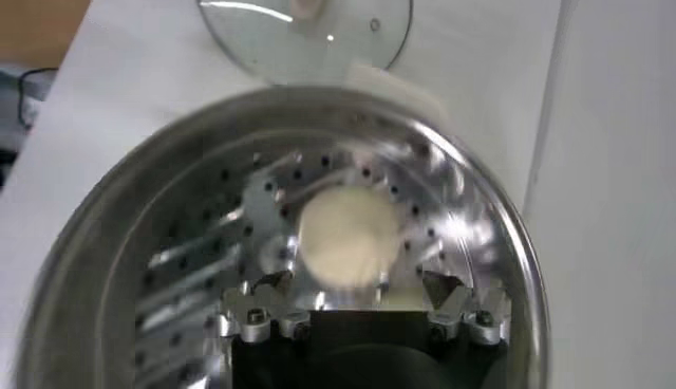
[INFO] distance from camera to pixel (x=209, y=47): 42.0 cm
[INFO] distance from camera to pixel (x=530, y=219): 49.3 cm
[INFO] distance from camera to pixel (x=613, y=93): 55.2 cm
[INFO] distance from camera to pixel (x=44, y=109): 37.5 cm
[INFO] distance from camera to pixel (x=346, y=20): 46.4 cm
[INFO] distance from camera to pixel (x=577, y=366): 48.7 cm
